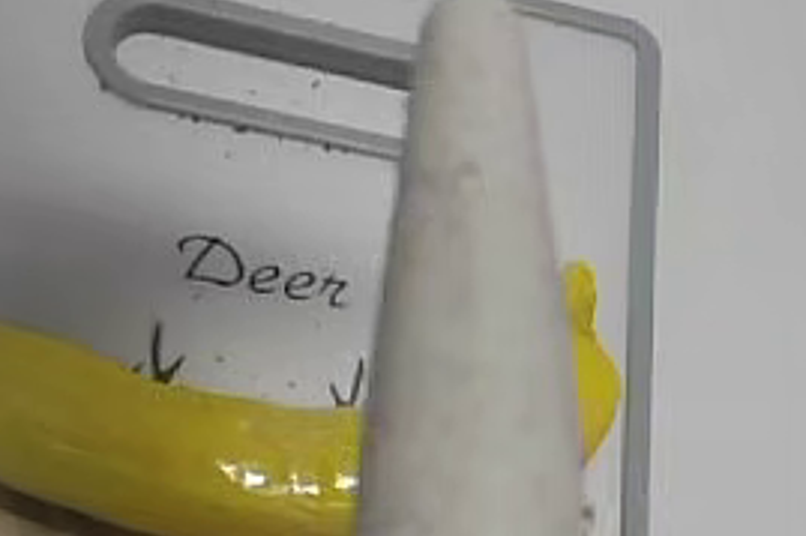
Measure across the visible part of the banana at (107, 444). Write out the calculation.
True size ≈ 3.5 cm
Edge pixels: (90, 515), (126, 369)
Size in the image = √((126 - 90)² + (515 - 369)²) = 150 px
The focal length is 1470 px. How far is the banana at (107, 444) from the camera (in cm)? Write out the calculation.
Depth = focal length × true size / size in the image = 1470 × 3.5 / 150 = 34.3 cm
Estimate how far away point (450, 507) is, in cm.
10.4
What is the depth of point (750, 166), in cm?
45.8
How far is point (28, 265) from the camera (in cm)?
38.5
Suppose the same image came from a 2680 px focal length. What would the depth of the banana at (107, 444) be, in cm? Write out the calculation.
Depth = focal length × true size / size in the image = 2680 × 3.5 / 150 = 62.5 cm
